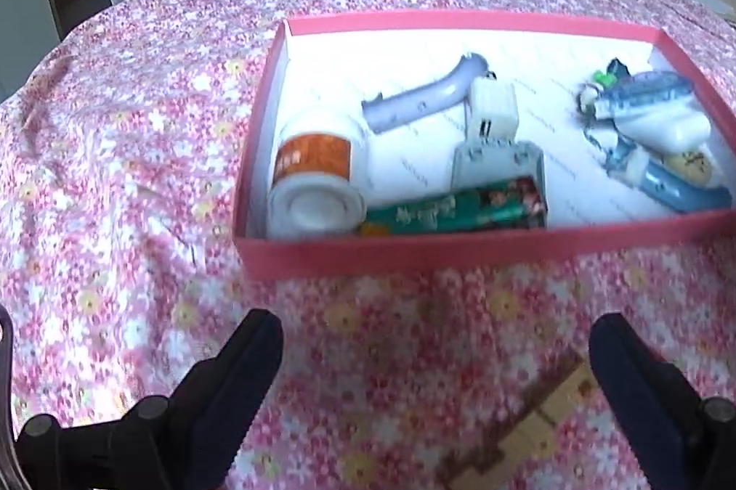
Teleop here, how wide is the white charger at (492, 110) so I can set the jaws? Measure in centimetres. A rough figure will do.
~3 cm
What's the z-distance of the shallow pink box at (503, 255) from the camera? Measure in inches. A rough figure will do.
~7 in
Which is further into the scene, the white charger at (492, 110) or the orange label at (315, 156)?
the white charger
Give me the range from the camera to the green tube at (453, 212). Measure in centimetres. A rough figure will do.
~19 cm
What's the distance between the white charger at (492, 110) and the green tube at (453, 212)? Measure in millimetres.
~64 mm
